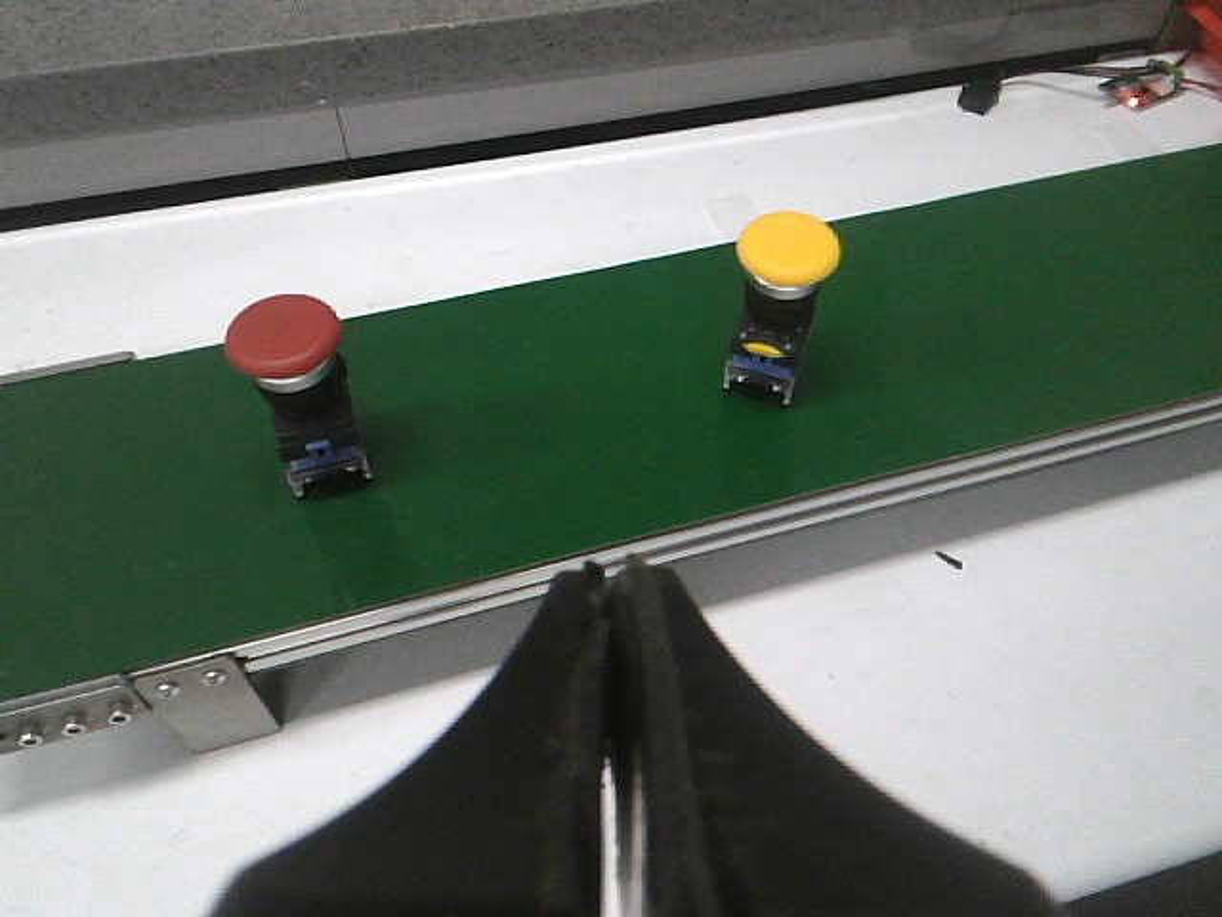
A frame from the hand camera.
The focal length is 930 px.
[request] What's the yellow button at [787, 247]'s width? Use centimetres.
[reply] 3.6 centimetres
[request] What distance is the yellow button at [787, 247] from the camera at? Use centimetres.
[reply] 33.6 centimetres
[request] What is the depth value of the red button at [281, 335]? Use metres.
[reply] 0.314 metres
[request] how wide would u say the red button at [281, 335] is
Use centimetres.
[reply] 3.7 centimetres
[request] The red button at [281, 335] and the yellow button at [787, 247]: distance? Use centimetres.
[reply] 17.8 centimetres
